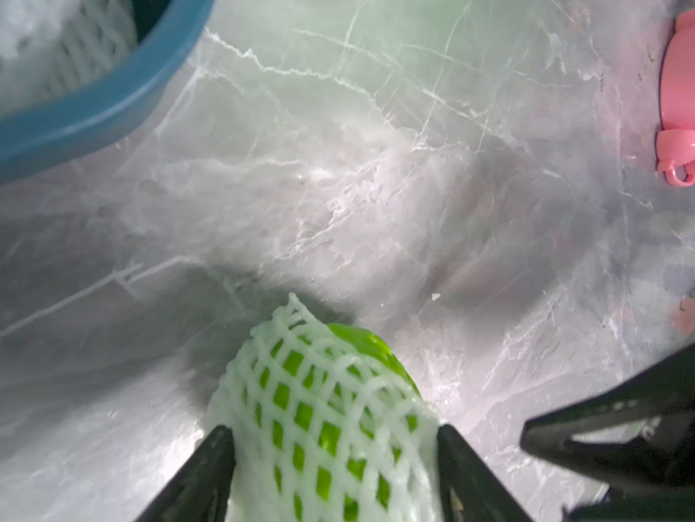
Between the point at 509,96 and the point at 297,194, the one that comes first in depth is the point at 297,194.
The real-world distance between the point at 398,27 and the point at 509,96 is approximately 0.08 m.
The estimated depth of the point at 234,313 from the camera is 0.13 m.
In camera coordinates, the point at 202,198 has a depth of 0.12 m.
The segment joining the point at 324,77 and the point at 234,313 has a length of 0.10 m.
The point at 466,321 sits 0.20 m from the camera.
